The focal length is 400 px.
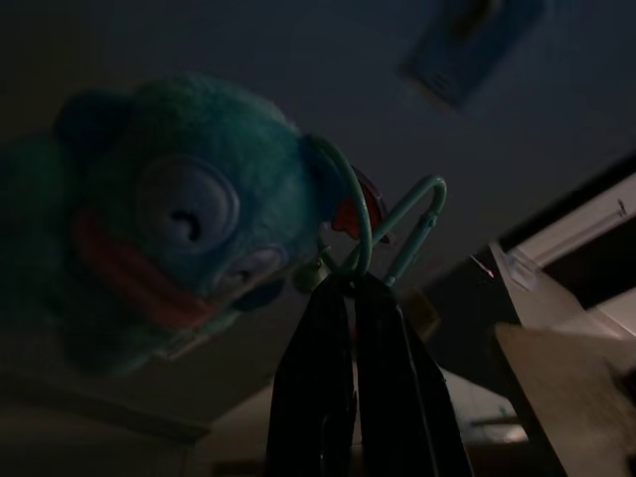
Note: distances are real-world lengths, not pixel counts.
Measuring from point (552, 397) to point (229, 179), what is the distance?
482 mm

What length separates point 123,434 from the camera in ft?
2.758

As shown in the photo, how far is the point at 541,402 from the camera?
425 mm

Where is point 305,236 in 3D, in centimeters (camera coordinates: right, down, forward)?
(-0.4, -0.1, 12.1)

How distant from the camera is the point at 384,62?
31.1 centimetres

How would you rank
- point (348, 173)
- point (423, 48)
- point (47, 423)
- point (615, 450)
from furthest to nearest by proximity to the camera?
point (47, 423)
point (615, 450)
point (423, 48)
point (348, 173)

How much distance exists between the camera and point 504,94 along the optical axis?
328 millimetres

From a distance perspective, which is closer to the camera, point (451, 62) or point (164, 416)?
point (451, 62)

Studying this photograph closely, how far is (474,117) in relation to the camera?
1.125ft

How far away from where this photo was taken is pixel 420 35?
29.7 centimetres

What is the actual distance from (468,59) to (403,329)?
288 mm

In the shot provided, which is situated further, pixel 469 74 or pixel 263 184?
pixel 469 74

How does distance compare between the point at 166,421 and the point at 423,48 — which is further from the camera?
the point at 166,421

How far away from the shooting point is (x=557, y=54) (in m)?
0.305

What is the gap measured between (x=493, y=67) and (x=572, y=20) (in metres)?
0.057

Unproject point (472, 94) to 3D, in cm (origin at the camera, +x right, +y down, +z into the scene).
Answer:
(12.5, -11.8, 32.8)

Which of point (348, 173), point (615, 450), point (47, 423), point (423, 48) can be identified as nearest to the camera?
point (348, 173)

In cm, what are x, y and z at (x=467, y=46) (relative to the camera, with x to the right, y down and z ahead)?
(11.1, -14.4, 30.0)

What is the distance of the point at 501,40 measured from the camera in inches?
11.70

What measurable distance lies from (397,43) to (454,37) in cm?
4.2

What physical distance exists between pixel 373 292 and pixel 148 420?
883 millimetres

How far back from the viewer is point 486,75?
0.316 m

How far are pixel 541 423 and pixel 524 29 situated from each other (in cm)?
35.7
